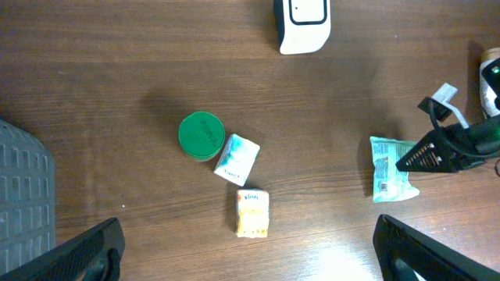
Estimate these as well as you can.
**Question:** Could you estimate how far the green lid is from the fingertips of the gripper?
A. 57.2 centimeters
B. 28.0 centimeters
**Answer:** B.

